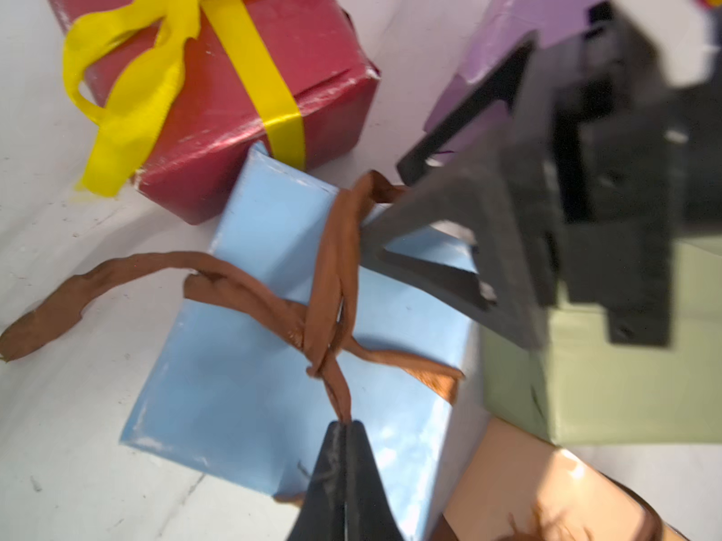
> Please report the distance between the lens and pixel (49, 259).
Depth: 188 mm.
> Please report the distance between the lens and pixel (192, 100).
Depth: 142 mm.
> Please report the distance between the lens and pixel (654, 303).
Depth: 74 mm.
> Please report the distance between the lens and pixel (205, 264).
Depth: 128 mm.
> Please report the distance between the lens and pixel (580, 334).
Depth: 173 mm.
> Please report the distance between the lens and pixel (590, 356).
Depth: 172 mm.
